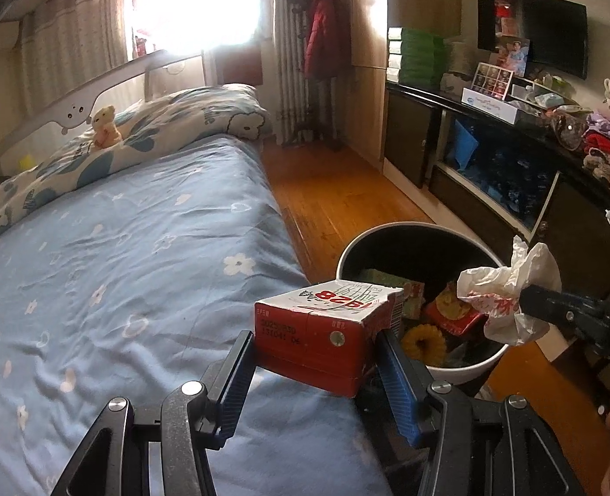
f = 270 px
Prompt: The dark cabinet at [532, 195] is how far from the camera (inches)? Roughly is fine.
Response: About 27 inches

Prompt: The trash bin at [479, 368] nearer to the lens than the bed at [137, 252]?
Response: Yes

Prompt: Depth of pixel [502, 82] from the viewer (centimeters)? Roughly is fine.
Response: About 86 centimeters

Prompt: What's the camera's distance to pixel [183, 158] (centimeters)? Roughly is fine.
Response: About 70 centimeters

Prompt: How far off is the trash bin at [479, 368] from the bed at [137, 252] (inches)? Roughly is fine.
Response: About 18 inches

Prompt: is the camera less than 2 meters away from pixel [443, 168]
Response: Yes

